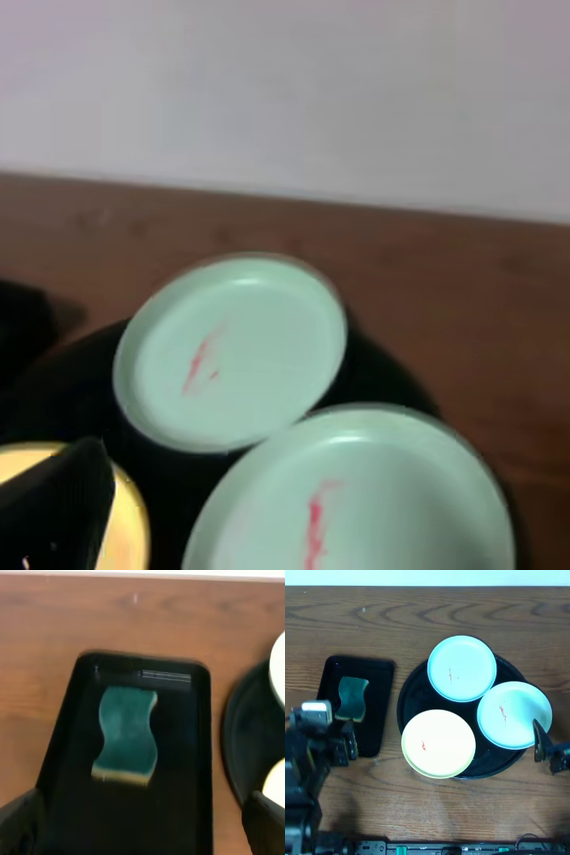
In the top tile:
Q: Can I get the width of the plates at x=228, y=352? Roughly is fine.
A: 184 millimetres
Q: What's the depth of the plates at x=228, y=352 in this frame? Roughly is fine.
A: 421 millimetres
